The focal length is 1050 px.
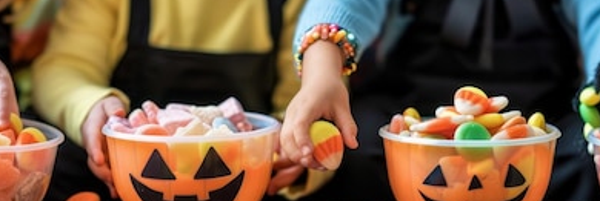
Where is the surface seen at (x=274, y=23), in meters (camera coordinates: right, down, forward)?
(-0.04, -0.12, 1.66)

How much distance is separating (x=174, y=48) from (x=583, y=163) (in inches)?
25.3

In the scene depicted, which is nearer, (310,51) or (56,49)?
(310,51)

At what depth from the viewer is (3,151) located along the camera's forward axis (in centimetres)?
115

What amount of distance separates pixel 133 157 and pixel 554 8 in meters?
0.79

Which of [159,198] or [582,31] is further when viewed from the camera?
[582,31]

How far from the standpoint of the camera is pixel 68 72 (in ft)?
5.08

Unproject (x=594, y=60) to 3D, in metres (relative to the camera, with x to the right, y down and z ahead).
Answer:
(0.41, -0.06, 1.44)

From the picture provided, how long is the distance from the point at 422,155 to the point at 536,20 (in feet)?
1.81

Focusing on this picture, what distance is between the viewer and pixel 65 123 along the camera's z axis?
1.47 meters

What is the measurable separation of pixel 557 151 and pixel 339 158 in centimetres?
45

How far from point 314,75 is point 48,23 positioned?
25.8 inches

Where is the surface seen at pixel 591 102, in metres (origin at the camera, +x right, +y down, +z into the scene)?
(0.35, 0.00, 1.26)

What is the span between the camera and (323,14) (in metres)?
1.35

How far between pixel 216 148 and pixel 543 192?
0.38m

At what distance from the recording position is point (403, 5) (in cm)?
166

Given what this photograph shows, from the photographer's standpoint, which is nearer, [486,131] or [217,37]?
[486,131]

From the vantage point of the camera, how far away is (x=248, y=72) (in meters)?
1.65

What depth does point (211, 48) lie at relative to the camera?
5.43 ft

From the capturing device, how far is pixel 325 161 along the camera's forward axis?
1147mm

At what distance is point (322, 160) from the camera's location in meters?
1.15
